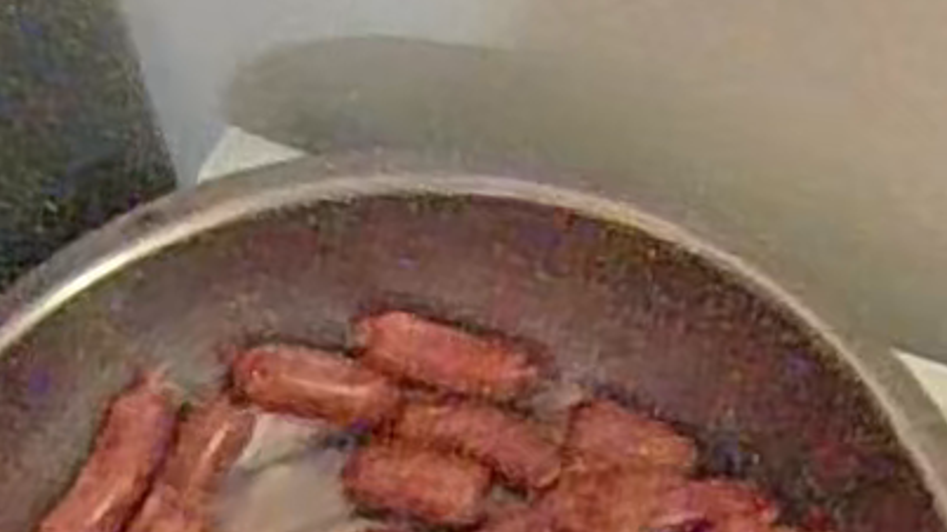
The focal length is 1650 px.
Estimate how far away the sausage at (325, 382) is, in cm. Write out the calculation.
Edge pixels: (231, 366), (399, 403)
Actual size ~ 7.9 cm
Apparent size = sqrt((399 - 231)**2 + (403 - 366)**2) = 172 px
Distance from the camera = focal length * actual size / apparent size = 1650 * 7.9 / 172 = 75.8 cm
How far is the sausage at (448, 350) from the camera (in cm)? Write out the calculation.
Edge pixels: (355, 335), (539, 380)
Actual size ~ 8.8 cm
Apparent size = sqrt((539 - 355)**2 + (380 - 335)**2) = 189 px
Distance from the camera = focal length * actual size / apparent size = 1650 * 8.8 / 189 = 76.8 cm
